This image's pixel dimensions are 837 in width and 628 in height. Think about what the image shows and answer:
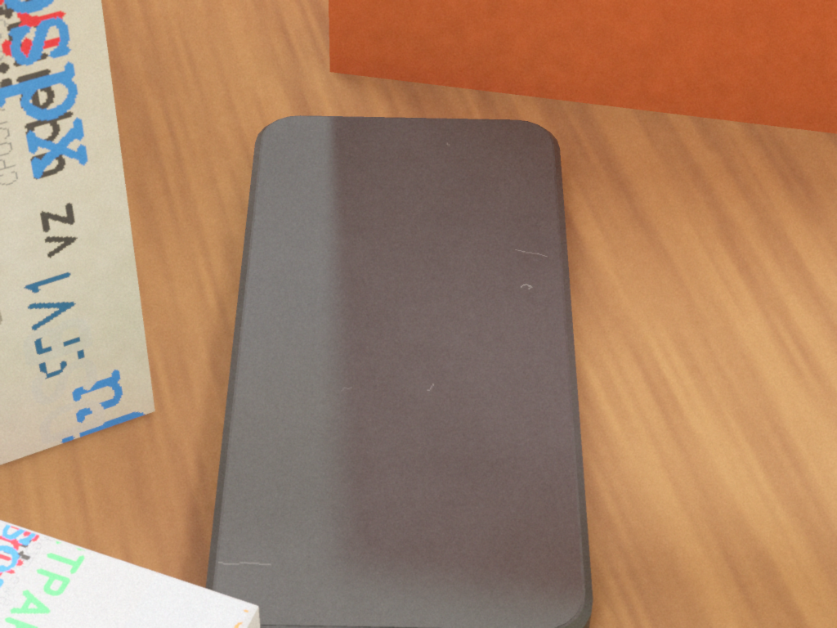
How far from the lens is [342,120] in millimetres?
410

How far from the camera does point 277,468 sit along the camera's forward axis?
338 millimetres

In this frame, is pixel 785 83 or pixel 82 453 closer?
pixel 82 453

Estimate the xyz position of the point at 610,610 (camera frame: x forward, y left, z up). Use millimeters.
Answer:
(327, -35, -54)

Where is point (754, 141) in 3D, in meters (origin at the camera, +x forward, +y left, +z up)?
(0.421, -0.079, 0.041)

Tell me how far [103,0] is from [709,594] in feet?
0.74

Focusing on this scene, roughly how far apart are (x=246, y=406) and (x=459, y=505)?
4.8cm

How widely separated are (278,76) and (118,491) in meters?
0.13

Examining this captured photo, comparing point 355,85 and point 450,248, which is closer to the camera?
point 450,248

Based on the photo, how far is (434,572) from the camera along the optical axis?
32.2 cm

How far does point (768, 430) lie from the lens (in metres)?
0.36

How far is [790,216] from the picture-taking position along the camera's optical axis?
0.40m

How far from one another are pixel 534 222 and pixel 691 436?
0.06 metres

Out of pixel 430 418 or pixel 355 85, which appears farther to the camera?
pixel 355 85

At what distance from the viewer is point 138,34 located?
0.45m

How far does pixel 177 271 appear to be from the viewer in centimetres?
38.7

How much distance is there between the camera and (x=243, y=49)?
0.44 metres
